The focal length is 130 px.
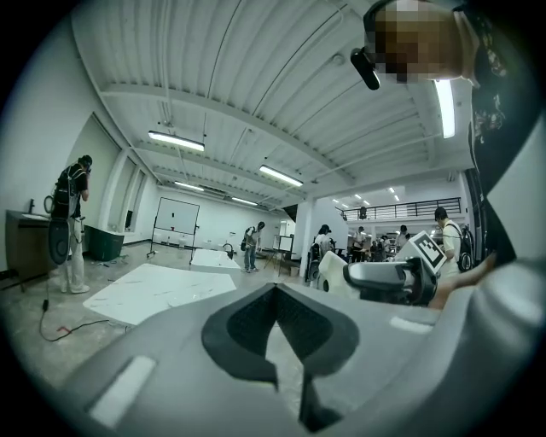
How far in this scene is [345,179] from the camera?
2.845m

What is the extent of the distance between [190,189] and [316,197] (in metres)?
4.845

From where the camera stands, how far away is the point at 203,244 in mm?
4680

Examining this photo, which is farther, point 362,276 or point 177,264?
point 177,264

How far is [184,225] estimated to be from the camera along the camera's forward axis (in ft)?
11.119

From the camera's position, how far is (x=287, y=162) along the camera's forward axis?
2967 mm

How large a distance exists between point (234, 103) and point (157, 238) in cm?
568.7

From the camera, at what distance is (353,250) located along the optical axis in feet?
14.672

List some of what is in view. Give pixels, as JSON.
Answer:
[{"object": "table", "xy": [144, 290]}]

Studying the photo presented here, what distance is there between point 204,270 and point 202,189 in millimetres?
3949

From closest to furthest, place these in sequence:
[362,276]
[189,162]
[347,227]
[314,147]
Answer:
[362,276], [314,147], [189,162], [347,227]

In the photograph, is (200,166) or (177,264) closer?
(177,264)

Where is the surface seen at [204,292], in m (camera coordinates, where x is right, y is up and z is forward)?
(-0.415, -0.438, 0.648)

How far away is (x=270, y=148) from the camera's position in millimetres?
2552

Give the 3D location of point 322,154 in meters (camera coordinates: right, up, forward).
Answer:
(0.997, 1.349, 2.419)

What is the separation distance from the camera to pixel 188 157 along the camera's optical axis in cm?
289.1

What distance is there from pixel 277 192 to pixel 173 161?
3810mm

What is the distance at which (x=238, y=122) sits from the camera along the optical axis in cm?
167.8
